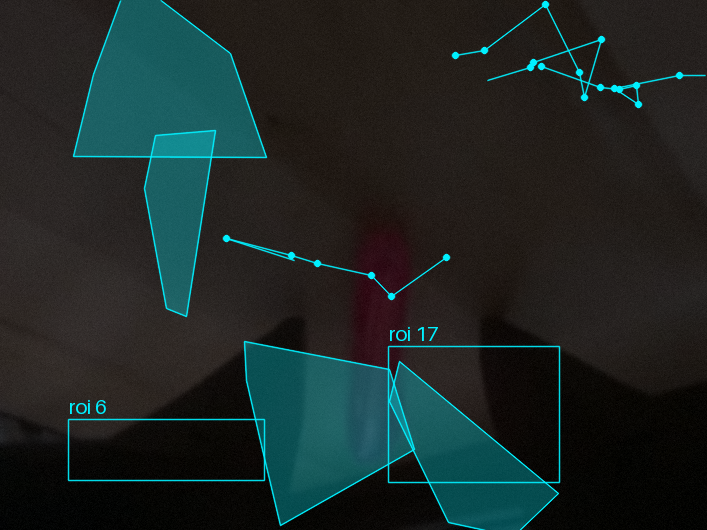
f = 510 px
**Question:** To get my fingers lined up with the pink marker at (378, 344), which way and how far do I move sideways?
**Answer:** 5 millimeters to the left

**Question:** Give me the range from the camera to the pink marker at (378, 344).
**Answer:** 100 millimeters

